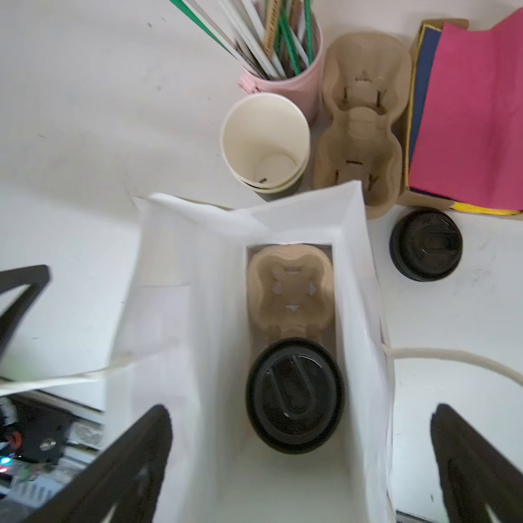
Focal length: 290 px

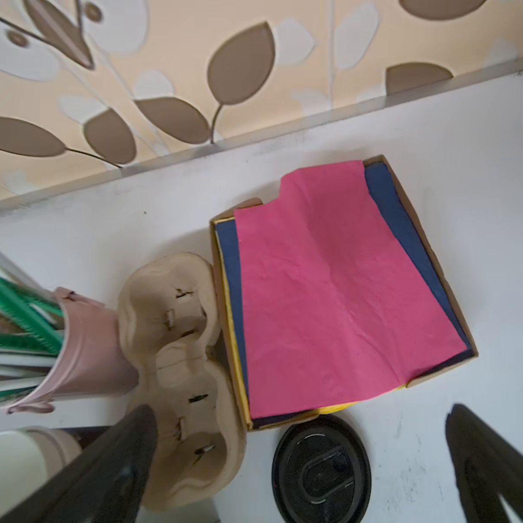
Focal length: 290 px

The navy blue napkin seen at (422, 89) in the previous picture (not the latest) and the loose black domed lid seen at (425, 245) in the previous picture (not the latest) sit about eighteen centimetres from each other.
